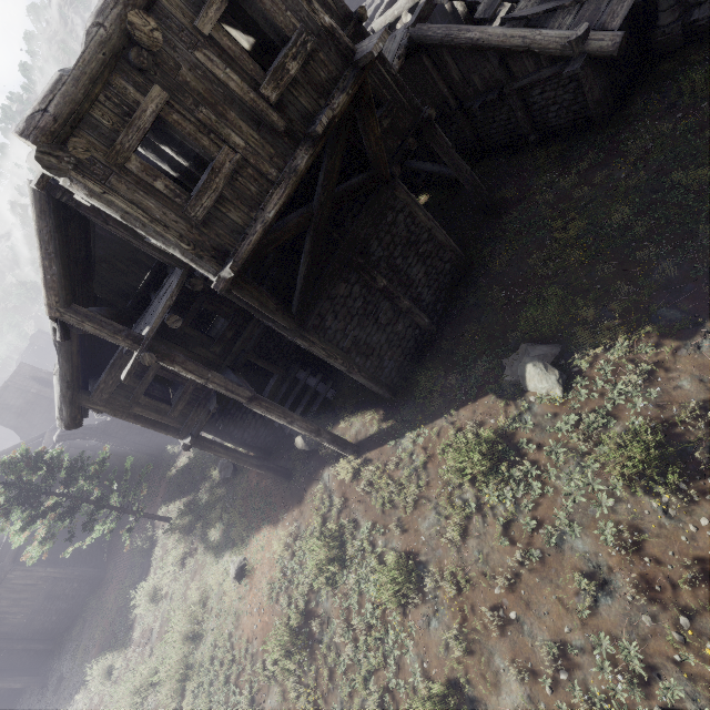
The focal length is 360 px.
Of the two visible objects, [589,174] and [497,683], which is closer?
[497,683]

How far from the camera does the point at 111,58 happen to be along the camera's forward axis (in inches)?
191

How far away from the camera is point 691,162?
8.67 metres

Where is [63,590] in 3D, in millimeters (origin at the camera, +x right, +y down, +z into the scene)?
(-17252, 13966, 21031)

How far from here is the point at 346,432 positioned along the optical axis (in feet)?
42.5

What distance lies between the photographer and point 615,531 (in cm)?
618

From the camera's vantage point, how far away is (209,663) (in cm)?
1182

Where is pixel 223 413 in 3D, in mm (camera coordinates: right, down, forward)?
(-5257, 2329, 14195)

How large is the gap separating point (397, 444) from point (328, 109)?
8687mm

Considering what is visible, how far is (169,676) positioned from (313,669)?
310 inches

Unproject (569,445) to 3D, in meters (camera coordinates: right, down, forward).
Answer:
(4.46, 1.88, 7.37)

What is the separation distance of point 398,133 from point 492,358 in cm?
675

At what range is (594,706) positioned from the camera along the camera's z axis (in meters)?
5.46

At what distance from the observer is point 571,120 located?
11953mm

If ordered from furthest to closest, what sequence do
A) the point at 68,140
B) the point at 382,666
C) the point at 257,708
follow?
the point at 257,708
the point at 382,666
the point at 68,140

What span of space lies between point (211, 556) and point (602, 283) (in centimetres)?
1708

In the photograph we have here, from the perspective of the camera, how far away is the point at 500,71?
1174 cm

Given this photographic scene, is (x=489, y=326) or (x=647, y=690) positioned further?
(x=489, y=326)

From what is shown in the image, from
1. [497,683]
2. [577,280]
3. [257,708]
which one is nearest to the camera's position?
[497,683]

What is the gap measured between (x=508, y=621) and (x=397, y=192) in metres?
10.3

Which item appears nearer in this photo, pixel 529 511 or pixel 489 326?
pixel 529 511

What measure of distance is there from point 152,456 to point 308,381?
58.1 feet

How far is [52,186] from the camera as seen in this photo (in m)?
6.48
